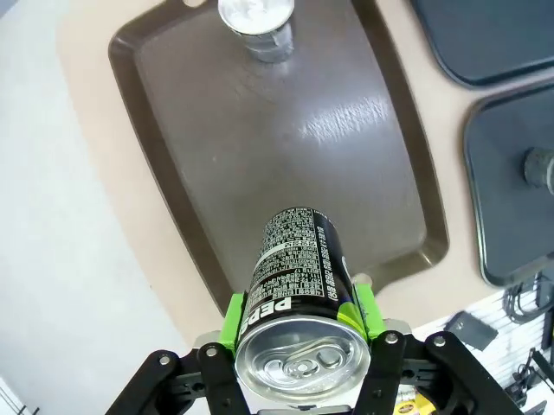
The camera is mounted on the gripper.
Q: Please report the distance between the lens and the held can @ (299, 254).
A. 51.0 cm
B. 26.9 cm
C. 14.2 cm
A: C
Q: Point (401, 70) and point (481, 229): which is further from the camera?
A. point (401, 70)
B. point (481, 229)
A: B
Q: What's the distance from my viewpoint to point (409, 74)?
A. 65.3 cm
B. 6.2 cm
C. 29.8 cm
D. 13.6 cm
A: C
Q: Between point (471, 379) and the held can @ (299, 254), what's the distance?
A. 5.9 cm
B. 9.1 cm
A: B
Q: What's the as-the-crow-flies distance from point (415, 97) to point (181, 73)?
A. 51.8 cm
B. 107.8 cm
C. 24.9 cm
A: C
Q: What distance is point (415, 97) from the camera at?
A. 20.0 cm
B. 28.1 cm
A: B
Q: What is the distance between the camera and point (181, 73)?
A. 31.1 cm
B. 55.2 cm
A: A
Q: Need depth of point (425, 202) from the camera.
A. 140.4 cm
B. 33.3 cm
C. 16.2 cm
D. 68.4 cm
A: B
